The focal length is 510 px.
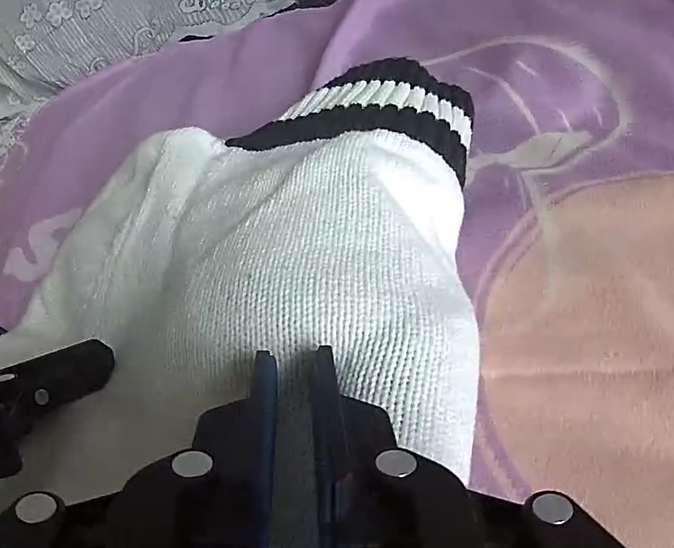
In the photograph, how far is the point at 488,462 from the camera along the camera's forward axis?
0.131 meters

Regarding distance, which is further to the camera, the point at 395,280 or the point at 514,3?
the point at 514,3

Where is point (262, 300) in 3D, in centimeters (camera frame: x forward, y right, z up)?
(13.0, -1.9, -0.7)

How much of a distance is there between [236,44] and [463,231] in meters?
0.328

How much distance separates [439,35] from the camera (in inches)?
11.65

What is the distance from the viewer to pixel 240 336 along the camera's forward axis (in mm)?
127

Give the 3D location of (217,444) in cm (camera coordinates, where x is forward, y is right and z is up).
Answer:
(8.7, -2.1, -3.2)

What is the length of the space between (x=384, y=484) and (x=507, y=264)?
0.385 ft

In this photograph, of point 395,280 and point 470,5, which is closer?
point 395,280

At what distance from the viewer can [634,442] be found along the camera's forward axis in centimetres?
11.5

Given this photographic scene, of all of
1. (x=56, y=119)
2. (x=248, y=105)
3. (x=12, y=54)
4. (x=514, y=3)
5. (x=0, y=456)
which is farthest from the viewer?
(x=12, y=54)

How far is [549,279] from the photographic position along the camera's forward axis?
16.3cm

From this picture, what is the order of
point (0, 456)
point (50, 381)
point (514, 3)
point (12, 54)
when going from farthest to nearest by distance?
point (12, 54) → point (514, 3) → point (50, 381) → point (0, 456)

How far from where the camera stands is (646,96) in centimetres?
18.9

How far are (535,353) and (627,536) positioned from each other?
65 mm

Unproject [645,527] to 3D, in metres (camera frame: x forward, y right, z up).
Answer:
(0.099, 0.079, -0.066)

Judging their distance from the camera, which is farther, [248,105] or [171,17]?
[171,17]

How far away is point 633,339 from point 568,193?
6.5 centimetres

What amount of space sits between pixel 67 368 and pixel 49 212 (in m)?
0.227

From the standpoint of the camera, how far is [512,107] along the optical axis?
0.227 meters

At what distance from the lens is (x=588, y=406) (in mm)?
128

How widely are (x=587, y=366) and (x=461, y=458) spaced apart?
5.5 cm

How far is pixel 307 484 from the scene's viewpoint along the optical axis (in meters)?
0.100
